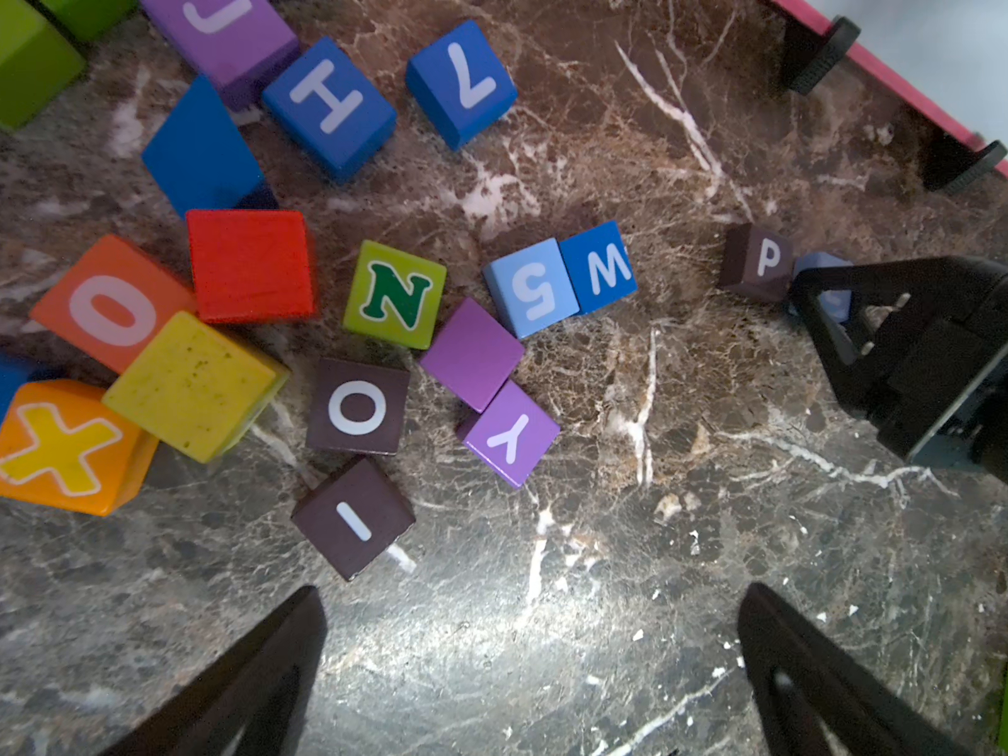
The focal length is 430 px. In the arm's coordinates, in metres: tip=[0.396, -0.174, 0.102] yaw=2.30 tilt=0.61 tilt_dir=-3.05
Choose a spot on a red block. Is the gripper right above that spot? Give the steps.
Red block: pixel (248, 264)
Where the gripper would land: (450, 501)
Gap right in the image ≈ -0.064 m
Gap up in the image ≈ 0.079 m
Image right, in the arm's axes = (cos(yaw), sin(yaw)) = (cos(2.30), sin(2.30)) = (-0.666, 0.746)
Image up, in the arm's axes = (-sin(yaw), cos(yaw)) = (-0.746, -0.666)
Move = gap right × image right + gap up × image up = -0.064 × (-0.666, 0.746) + 0.079 × (-0.746, -0.666) = (-0.016, -0.100) m
Target = tip + move = (0.396, -0.174) + (-0.016, -0.100) = (0.380, -0.274) m
Length of the move = √((-0.016)² + (-0.100)²) = 0.101 m
Lined up (within 0.02 m)? 0.101 ≥ 0.02, so no
